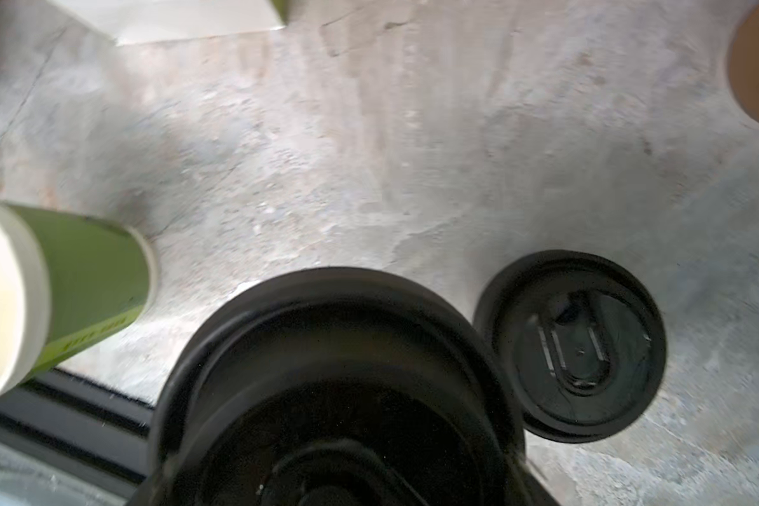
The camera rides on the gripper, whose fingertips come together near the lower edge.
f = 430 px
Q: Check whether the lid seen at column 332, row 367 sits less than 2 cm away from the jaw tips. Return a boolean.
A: False
